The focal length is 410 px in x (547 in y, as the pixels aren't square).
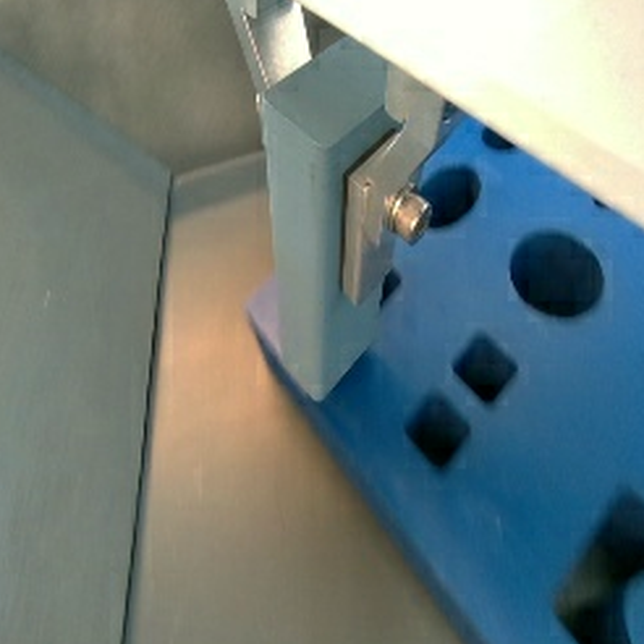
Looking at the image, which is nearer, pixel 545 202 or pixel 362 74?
pixel 362 74

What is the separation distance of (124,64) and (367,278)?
287mm

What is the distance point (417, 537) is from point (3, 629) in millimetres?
189

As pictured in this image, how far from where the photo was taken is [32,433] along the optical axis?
0.715 feet

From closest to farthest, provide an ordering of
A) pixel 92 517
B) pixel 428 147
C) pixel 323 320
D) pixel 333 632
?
1. pixel 428 147
2. pixel 323 320
3. pixel 333 632
4. pixel 92 517

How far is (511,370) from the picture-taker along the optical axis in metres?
0.193

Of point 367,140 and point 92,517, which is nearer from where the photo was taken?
point 367,140

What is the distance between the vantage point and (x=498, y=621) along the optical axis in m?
0.149

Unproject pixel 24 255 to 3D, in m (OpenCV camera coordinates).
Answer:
(-0.189, -0.032, 0.253)

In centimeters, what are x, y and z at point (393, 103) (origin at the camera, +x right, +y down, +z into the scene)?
(1.8, -4.1, 10.3)

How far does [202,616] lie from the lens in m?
0.210

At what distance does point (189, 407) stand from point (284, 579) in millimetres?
103

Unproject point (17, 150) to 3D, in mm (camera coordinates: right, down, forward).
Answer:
(-214, -90, 278)

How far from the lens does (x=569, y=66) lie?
0.198 ft

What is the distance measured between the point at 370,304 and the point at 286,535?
0.373 ft

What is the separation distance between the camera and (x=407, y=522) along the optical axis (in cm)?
16.8

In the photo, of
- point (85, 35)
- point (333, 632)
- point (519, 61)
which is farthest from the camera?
point (85, 35)

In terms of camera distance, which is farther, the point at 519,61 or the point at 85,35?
the point at 85,35

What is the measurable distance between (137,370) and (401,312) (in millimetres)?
177

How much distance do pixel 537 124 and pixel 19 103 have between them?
359 millimetres

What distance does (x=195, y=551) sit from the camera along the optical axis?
0.738 feet

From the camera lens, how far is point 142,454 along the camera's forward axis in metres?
0.252

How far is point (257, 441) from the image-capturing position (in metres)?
0.247
